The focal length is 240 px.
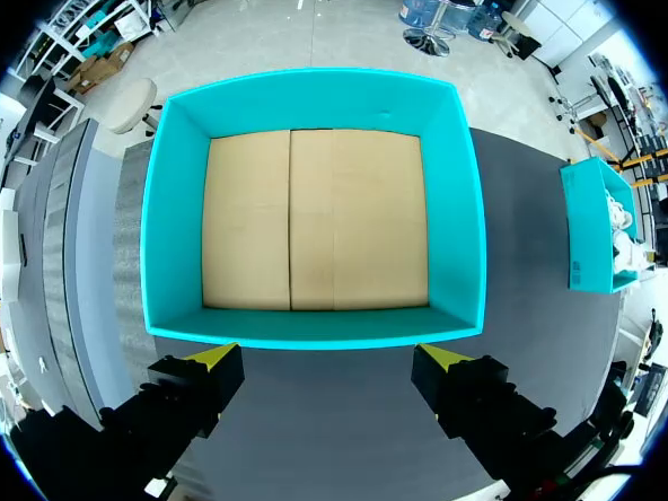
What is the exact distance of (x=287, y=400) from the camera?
336 mm

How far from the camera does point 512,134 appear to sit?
99.0 centimetres

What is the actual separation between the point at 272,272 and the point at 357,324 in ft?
0.482

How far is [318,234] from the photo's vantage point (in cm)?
34.3

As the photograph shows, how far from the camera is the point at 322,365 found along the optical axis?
0.340 metres

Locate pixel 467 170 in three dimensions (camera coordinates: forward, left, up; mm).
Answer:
(226, -149, 89)

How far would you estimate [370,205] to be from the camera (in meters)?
0.347

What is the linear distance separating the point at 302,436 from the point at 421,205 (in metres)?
0.448

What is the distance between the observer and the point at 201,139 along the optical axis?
31.1cm

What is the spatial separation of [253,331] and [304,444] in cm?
29.3

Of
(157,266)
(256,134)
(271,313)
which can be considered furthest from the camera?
(256,134)

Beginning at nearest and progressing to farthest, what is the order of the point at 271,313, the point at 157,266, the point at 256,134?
the point at 157,266, the point at 271,313, the point at 256,134

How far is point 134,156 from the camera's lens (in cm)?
34.5

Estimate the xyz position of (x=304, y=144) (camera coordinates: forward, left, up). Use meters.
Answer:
(0.347, 0.046, 0.166)

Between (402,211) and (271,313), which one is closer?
(271,313)

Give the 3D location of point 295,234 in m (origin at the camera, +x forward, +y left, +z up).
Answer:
(0.342, 0.056, 0.024)

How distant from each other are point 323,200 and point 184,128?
0.237 meters

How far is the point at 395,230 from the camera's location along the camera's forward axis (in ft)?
1.139

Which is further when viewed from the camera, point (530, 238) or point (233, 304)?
point (530, 238)

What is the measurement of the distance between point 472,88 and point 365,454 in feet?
5.605

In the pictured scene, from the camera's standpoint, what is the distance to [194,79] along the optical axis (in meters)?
0.895

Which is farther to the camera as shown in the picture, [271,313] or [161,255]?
[271,313]

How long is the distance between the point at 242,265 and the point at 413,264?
257mm
